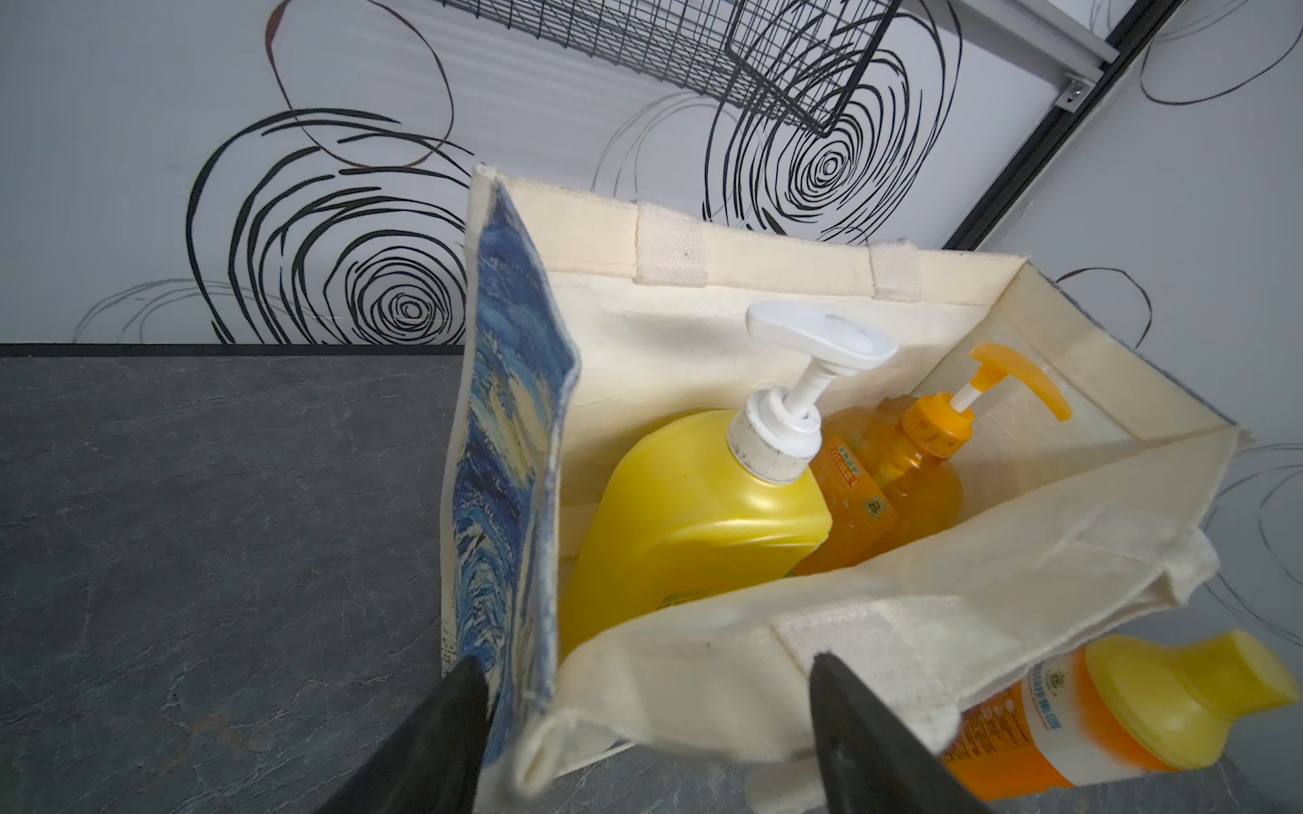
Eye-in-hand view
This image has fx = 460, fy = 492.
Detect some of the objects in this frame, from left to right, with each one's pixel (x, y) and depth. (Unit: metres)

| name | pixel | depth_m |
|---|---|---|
| yellow pump bottle | [709, 503] | 0.190 |
| black wire mesh rack | [801, 62] | 0.448 |
| yellow pump bottle | [884, 474] | 0.300 |
| orange bottle yellow cap | [940, 424] | 0.269 |
| yellow pump bottle | [1111, 707] | 0.220 |

